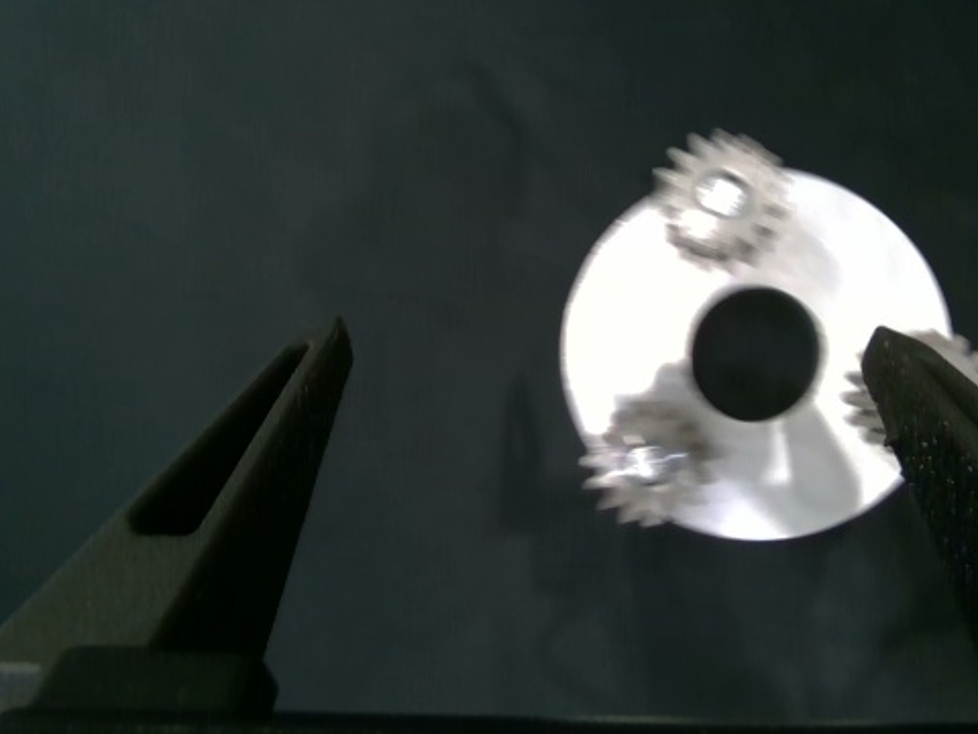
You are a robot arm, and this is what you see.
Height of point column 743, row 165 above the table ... 3 cm
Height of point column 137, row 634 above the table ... 20 cm
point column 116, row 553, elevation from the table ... 19 cm
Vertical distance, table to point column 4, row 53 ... 0 cm
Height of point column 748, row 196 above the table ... 3 cm
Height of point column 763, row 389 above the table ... 0 cm
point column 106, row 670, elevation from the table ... 20 cm
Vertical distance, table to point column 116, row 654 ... 20 cm
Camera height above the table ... 26 cm
